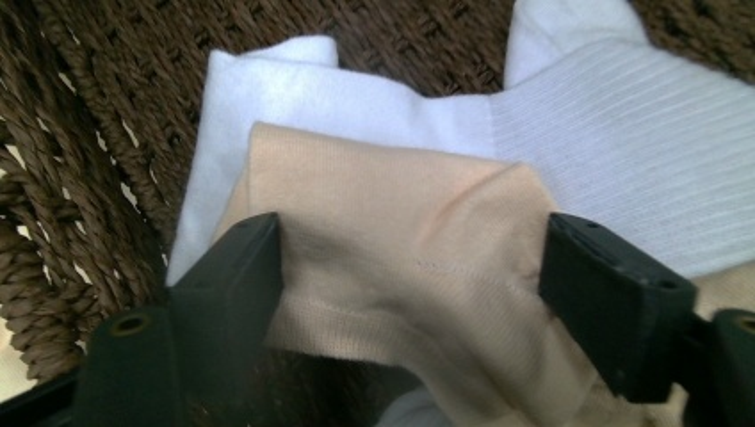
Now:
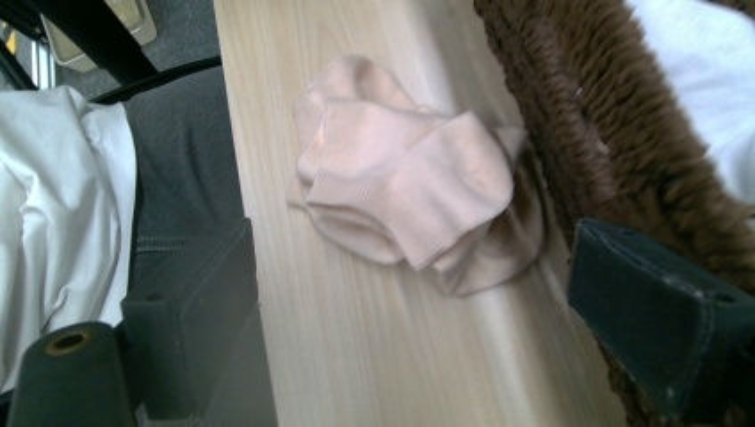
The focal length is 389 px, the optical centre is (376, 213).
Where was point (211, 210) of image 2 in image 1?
out of view
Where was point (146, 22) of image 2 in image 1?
out of view
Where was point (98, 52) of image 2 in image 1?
out of view
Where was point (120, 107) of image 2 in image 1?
out of view
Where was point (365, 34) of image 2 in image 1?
out of view
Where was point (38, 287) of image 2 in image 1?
out of view
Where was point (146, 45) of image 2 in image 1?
out of view
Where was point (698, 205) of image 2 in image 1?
on the gripper
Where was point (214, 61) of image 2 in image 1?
out of view
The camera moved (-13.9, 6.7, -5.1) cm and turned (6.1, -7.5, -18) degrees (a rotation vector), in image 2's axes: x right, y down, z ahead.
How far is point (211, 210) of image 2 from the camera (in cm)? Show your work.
Match in image 1: out of view, so can't triangulate
Depth by eye ≈ 32.2 cm
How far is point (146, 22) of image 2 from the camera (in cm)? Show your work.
Match in image 1: out of view, so can't triangulate
Depth by eye ≈ 114.1 cm
